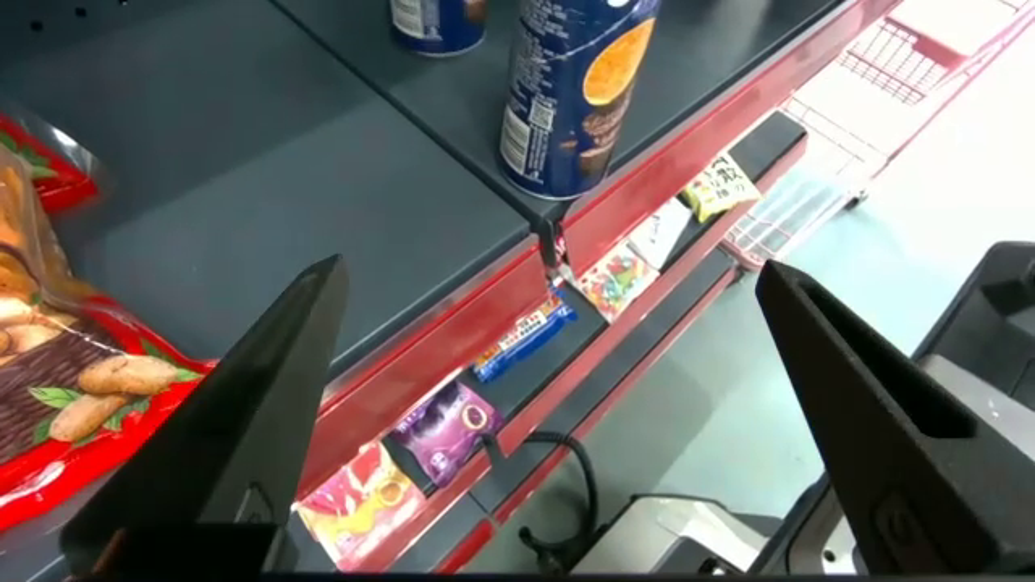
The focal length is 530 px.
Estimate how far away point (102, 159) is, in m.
0.286
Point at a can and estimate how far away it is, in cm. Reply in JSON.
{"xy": [584, 37], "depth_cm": 22.3}
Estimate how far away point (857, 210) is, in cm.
167.3
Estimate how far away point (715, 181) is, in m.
0.884
